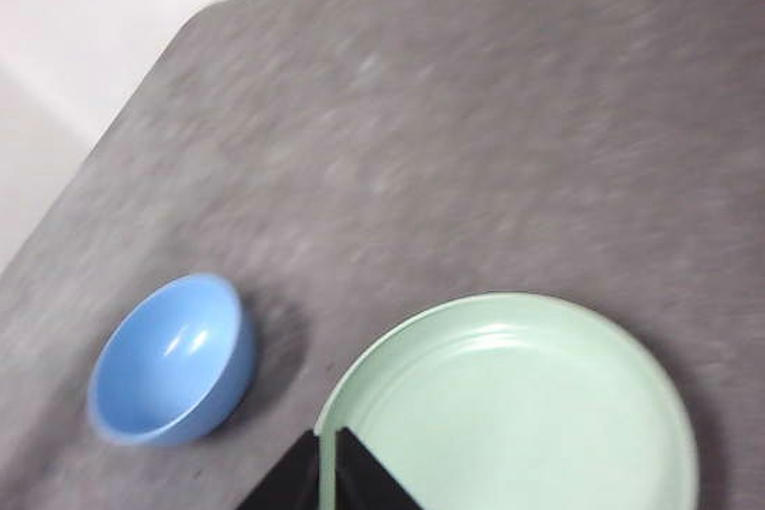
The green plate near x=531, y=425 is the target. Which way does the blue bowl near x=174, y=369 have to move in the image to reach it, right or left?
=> right
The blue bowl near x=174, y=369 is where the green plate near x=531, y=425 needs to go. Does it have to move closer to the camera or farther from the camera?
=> farther
